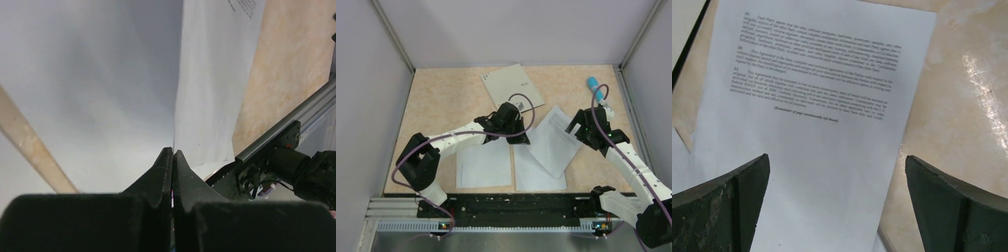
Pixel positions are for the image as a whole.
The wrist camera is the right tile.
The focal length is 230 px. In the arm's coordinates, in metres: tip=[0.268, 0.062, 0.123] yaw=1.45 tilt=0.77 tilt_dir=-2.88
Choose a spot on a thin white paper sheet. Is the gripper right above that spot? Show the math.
Thin white paper sheet: at (830, 147)
Spot straight below the gripper: (871, 130)
Error right in the picture ≈ -0.048 m
Error up in the picture ≈ -0.024 m
Picture right, in the arm's axes = (cos(yaw), sin(yaw)) = (cos(1.45), sin(1.45)) = (0.121, 0.993)
Picture up, in the arm's axes = (-sin(yaw), cos(yaw)) = (-0.993, 0.121)
Move = error right * picture right + error up * picture up = -0.048 * (0.121, 0.993) + (-0.024) * (-0.993, 0.121) = (0.018, -0.051) m
Target = tip + move = (0.268, 0.062) + (0.018, -0.051) = (0.286, 0.011) m
Length of the move = sqrt(0.018^2 + (-0.051)^2) = 0.054 m
Lined up (within 0.02 m)? 0.054 >= 0.02, so no
